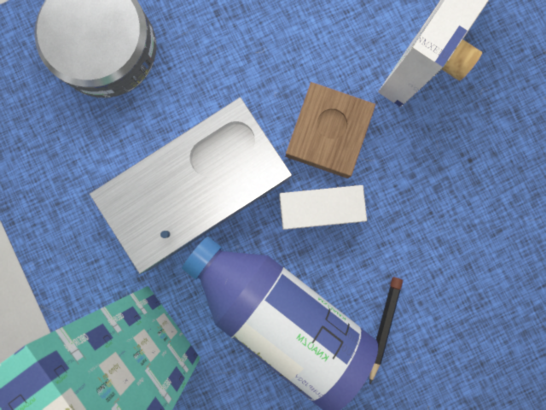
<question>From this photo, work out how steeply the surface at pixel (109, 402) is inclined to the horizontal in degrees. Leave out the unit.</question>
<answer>90</answer>
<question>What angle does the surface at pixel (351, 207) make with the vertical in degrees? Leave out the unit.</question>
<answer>90</answer>
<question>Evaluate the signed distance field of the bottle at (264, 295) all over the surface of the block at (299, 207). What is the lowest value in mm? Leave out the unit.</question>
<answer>22</answer>
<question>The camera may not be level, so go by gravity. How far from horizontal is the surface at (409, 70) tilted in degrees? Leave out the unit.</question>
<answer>90</answer>
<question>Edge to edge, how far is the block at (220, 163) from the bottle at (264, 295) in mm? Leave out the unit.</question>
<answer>5</answer>
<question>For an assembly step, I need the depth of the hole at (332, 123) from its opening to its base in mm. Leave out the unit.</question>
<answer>3</answer>
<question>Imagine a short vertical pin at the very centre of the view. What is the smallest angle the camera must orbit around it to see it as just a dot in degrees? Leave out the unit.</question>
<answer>3</answer>
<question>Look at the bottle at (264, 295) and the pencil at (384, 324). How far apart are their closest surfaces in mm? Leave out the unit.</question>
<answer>12</answer>
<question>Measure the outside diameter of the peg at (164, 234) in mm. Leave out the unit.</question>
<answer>6</answer>
